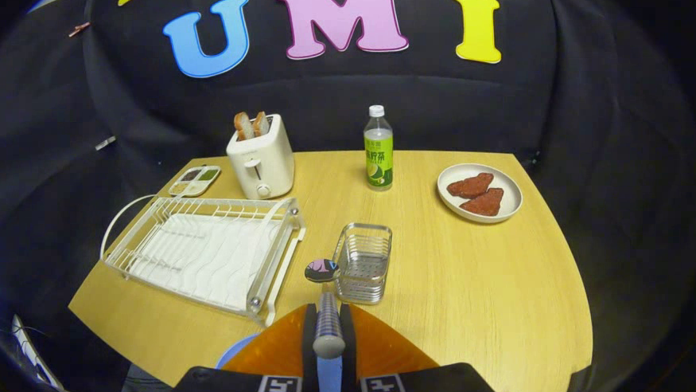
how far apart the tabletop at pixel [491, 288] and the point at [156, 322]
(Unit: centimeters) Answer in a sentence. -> My estimate is 60.5 cm.
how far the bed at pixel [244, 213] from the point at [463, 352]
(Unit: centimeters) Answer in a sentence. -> This photo doesn't show any bed.
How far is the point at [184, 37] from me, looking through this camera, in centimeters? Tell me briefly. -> Somewhere near 58.2 cm.
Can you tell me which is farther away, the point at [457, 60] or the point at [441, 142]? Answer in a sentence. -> The point at [441, 142] lies farther out.
